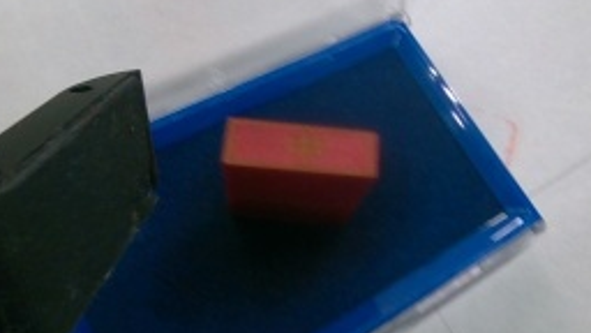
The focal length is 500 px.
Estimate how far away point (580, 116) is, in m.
0.192
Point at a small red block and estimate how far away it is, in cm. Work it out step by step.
Position in the image: (301, 172)
Edge pixels: (221, 165), (378, 179)
Span in the image = √((378 − 221)² + (179 − 165)²) = 158 px
Physical span ≈ 3.3 cm
Depth = focal length × physical span ÷ span in the image = 500 × 3.3 ÷ 158 = 10.4 cm
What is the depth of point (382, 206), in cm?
14.9
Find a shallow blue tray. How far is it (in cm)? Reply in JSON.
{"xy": [460, 135], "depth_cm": 16.2}
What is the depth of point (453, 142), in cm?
16.2
